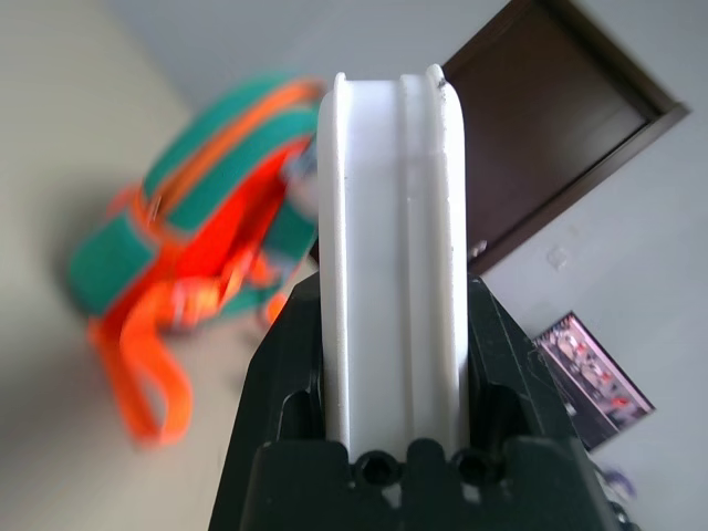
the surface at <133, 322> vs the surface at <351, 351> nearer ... surface at <351, 351>
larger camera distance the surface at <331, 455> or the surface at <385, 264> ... surface at <385, 264>
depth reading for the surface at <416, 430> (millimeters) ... 84
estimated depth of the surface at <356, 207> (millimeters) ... 88
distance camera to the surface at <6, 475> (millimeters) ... 230
